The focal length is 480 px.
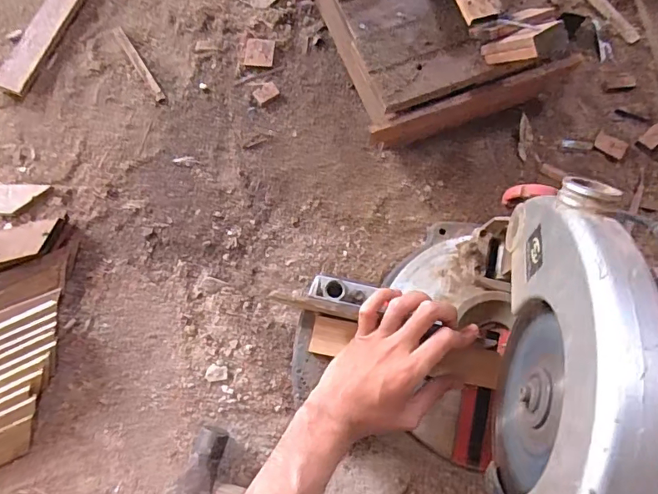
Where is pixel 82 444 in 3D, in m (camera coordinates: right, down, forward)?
(-0.253, 0.203, 0.493)

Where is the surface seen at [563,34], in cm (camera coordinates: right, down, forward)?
(22.2, -20.1, 45.3)

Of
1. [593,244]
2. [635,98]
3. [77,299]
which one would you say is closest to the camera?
[593,244]

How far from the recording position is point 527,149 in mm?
561

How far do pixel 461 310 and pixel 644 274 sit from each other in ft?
0.68

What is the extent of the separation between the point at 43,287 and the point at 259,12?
41.5cm

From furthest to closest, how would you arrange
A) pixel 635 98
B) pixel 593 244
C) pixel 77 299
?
pixel 635 98
pixel 77 299
pixel 593 244

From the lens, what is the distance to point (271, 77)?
0.58 metres

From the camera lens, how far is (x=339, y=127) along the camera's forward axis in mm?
571

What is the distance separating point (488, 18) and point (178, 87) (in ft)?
1.18

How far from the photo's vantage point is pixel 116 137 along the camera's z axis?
572mm

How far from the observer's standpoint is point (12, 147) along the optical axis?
57.2 cm

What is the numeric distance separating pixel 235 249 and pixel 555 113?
414 millimetres

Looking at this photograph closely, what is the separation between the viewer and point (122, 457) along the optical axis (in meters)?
0.49

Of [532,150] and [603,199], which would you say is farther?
[532,150]

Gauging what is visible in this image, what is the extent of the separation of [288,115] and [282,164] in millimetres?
64

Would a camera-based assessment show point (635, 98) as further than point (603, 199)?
Yes

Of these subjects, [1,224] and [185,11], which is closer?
[1,224]

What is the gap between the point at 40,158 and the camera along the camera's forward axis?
566mm

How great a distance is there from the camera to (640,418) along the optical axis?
0.746ft

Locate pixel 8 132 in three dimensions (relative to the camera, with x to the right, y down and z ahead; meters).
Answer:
(-0.387, -0.139, 0.579)

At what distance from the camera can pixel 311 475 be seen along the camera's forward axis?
36.8 cm

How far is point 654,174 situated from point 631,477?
0.45 metres
